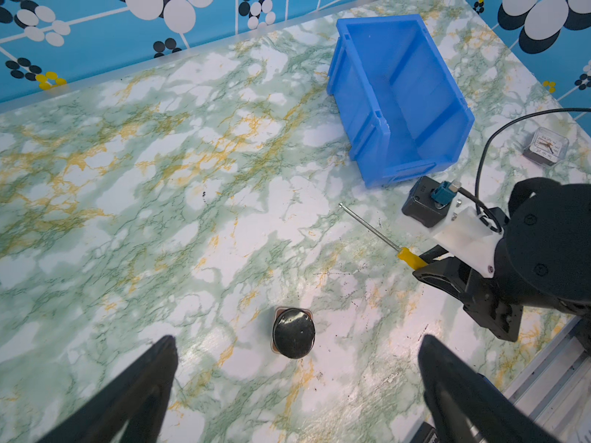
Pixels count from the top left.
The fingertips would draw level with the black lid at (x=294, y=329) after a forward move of 11.0 cm.
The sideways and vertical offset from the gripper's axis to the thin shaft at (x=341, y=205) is 8.7 cm right and 9.4 cm down.
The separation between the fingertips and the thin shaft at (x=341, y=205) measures 33.8 cm.
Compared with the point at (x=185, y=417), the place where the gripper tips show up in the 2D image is higher.
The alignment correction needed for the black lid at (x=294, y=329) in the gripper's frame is 0.5 cm right and 12.6 cm down.
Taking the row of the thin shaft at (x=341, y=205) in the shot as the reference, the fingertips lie below it.
